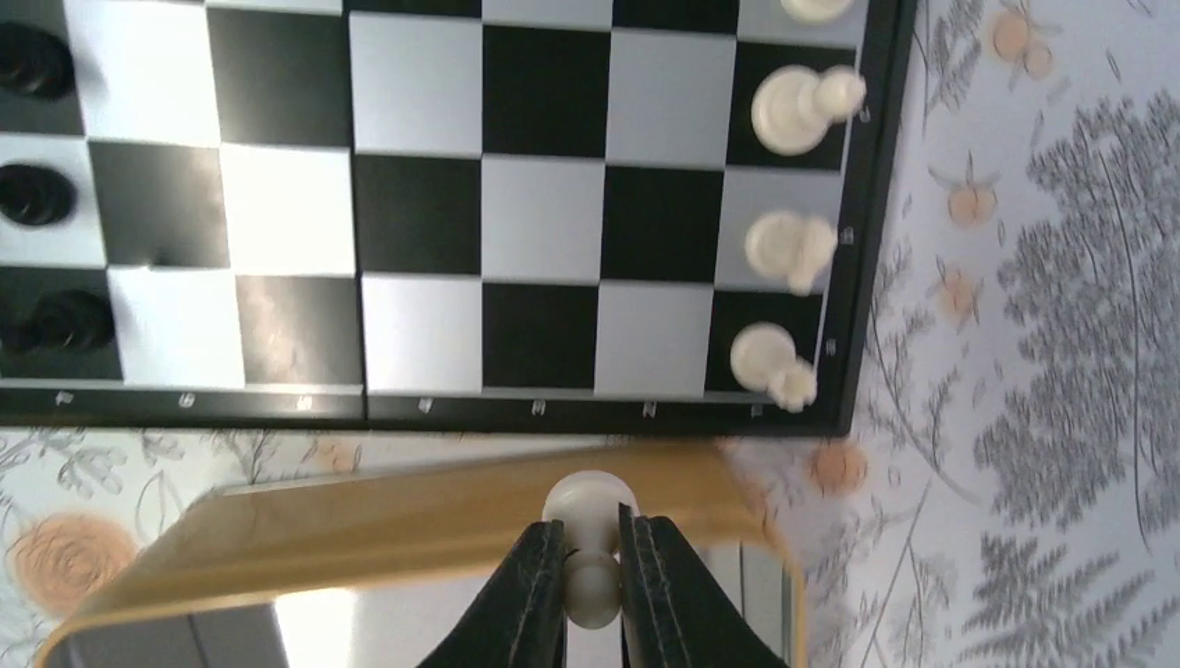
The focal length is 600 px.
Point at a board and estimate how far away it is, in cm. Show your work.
Position in the image: (423, 195)
Edge pixels: (70, 217), (882, 217)
Size in the image = 882 - 70 = 812 px
True size ≈ 21.2 cm
Depth = focal length · true size / size in the image = 600 · 21.2 / 812 = 15.7 cm
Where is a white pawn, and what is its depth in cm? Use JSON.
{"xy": [804, 100], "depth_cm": 13.4}
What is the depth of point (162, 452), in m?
0.183
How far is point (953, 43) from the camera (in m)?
0.169
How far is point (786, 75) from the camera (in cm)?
14.8
